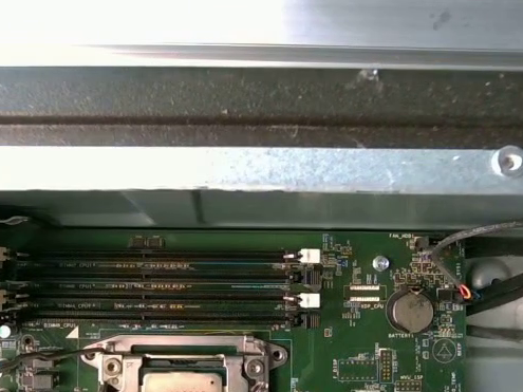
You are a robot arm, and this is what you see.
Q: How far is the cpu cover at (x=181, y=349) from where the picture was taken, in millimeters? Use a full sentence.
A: From the viewpoint of this photo, the cpu cover at (x=181, y=349) is 208 millimeters away.
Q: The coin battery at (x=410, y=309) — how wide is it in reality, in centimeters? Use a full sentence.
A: From the image, the width of the coin battery at (x=410, y=309) is estimated at 2.3 centimeters.
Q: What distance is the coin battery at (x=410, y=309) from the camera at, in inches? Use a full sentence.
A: The camera sees the coin battery at (x=410, y=309) at a depth of 8.0 inches.
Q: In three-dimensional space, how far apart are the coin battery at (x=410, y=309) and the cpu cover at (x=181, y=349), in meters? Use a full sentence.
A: The distance of the coin battery at (x=410, y=309) from the cpu cover at (x=181, y=349) is about 0.115 meters.
